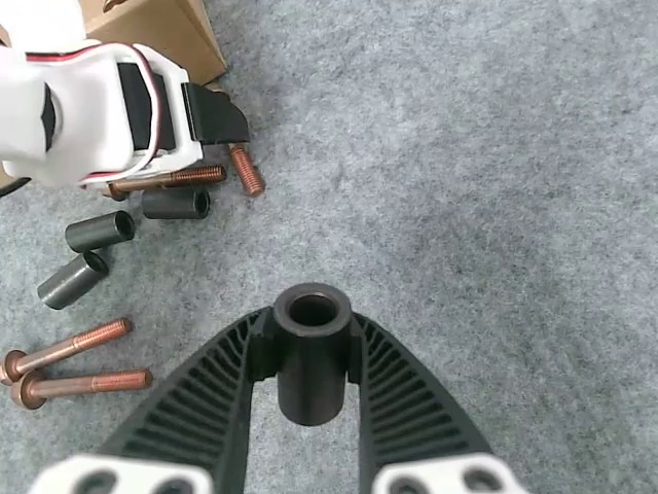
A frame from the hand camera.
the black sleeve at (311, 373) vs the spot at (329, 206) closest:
The black sleeve at (311, 373)
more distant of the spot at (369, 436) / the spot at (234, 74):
The spot at (234, 74)
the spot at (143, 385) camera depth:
0.24 m
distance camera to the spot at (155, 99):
0.18 m
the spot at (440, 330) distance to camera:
0.22 m
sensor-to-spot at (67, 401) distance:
0.25 m
